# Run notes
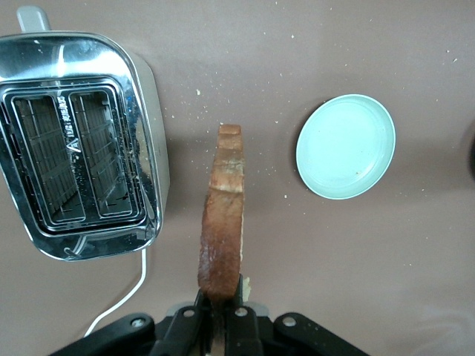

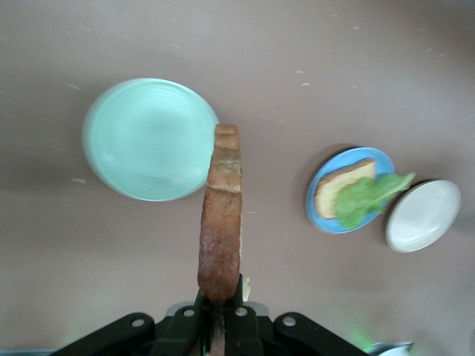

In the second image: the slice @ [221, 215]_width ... 1.8 cm
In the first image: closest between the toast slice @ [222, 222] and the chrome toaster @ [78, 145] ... the toast slice
